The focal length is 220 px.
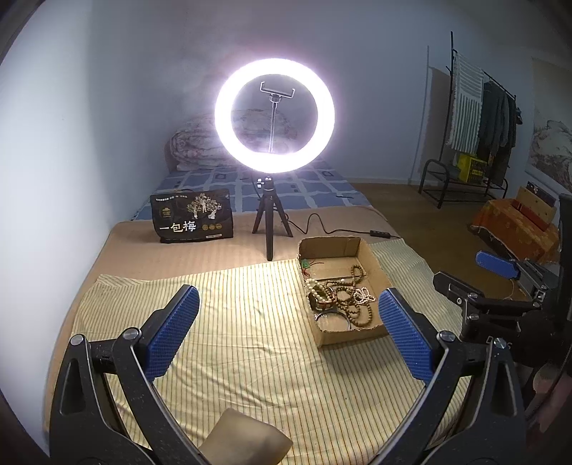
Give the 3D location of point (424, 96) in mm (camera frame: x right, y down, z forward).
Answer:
(1359, -1275, 1571)

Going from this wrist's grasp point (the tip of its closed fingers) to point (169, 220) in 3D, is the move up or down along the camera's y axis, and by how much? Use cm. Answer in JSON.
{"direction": "up", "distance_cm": 5.0}

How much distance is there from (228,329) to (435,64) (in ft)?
8.605

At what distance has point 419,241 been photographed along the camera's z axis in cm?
121.3

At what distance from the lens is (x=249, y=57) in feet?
4.118

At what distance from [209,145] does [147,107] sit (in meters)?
0.439

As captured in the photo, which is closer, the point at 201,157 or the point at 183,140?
the point at 183,140

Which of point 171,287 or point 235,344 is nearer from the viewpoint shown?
point 235,344

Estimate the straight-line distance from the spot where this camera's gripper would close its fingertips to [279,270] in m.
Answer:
0.396

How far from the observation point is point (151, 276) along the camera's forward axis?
469mm

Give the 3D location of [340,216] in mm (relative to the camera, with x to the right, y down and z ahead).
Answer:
(190, -31, 756)

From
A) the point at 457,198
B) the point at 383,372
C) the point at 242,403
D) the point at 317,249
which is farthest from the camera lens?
the point at 457,198

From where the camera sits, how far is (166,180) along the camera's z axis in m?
1.077

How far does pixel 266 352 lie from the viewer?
13.40 inches

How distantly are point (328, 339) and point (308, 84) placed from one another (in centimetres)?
47.7

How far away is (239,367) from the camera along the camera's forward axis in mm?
310

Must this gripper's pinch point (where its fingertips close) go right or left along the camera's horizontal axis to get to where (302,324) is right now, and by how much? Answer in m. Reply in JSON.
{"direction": "right", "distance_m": 0.032}

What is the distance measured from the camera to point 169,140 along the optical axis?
1127 mm

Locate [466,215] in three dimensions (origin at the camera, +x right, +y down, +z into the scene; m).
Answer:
(1.692, -0.097, 1.560)

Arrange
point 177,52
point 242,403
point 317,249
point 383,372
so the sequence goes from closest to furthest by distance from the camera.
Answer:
point 242,403 < point 383,372 < point 317,249 < point 177,52

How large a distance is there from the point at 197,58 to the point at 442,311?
1891 millimetres

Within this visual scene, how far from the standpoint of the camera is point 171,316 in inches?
3.26

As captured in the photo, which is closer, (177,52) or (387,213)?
(177,52)

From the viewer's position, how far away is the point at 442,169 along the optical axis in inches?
71.99

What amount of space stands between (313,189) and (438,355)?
37.60 inches

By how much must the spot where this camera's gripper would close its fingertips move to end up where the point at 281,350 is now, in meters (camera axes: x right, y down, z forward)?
(-0.009, 0.185, 0.214)

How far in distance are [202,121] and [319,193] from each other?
0.771 meters
